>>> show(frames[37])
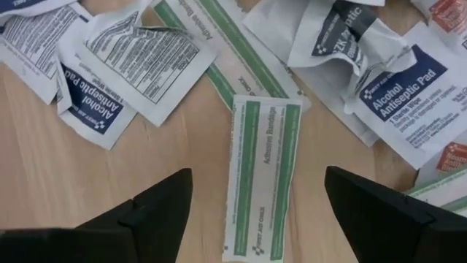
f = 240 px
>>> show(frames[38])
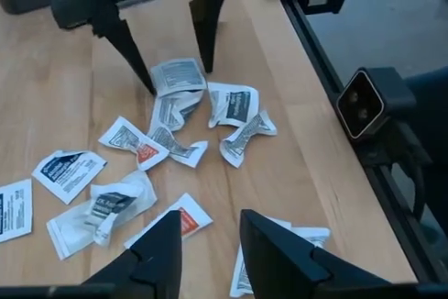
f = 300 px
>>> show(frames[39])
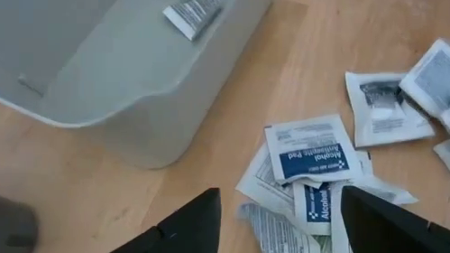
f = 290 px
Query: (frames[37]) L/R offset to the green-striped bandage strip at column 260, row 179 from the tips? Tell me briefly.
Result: Just about 0.1 inches to the right.
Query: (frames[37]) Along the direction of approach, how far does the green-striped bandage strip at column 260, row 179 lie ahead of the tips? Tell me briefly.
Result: 0.3 inches along the approach axis.
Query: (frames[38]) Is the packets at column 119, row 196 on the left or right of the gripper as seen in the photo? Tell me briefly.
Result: Left!
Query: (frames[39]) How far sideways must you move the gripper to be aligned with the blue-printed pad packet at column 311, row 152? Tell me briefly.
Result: Probably 1.0 inches to the right.
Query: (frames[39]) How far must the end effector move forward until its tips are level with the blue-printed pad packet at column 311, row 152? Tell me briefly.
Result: 2.6 inches ahead.
